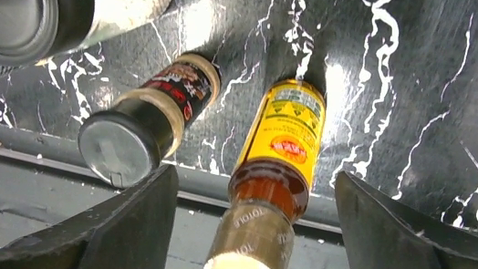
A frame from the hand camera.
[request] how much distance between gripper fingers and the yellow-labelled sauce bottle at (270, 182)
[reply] roughly 0.8cm
